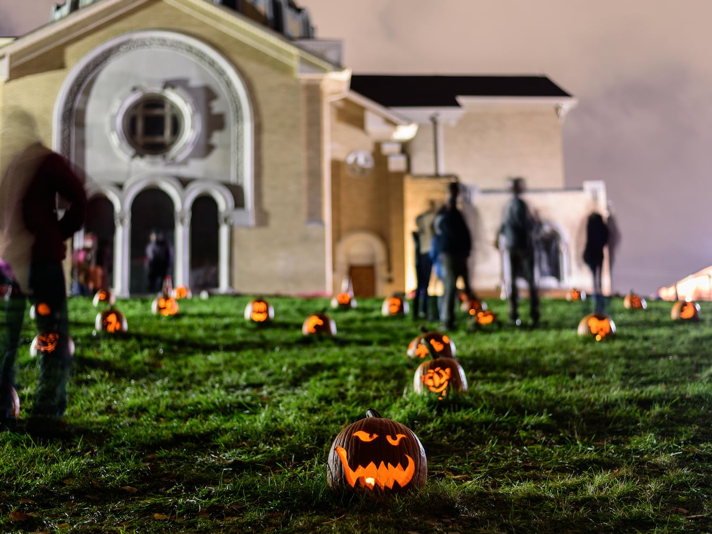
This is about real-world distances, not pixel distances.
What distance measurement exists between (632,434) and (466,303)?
6.61 m

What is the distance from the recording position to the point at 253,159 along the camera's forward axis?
67.1ft

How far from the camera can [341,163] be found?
87.7 ft

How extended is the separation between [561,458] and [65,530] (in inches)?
111

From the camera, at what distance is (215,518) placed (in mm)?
2989

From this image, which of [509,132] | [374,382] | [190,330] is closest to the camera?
[374,382]

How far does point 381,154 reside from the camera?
2735 cm

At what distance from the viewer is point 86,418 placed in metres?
4.80

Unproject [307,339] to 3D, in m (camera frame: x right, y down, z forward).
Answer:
(-0.67, 0.99, 8.27)

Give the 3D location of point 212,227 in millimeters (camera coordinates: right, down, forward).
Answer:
(-4876, -1339, 20576)

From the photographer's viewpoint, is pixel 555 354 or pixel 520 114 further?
pixel 520 114

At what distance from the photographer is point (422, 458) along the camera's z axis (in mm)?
3199

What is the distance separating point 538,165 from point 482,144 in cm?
343

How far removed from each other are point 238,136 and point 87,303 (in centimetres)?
1049

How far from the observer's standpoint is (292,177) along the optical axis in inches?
806

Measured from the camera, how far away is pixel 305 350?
298 inches

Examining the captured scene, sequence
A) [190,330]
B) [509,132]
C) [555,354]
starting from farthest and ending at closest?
[509,132], [190,330], [555,354]

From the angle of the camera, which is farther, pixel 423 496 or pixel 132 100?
pixel 132 100

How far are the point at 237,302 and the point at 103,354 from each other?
6.03m

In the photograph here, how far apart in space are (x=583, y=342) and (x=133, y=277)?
16.2 m

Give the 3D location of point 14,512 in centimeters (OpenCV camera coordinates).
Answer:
(-171, 123, 303)

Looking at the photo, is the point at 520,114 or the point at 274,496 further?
the point at 520,114

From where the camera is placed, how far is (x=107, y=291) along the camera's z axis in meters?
11.5
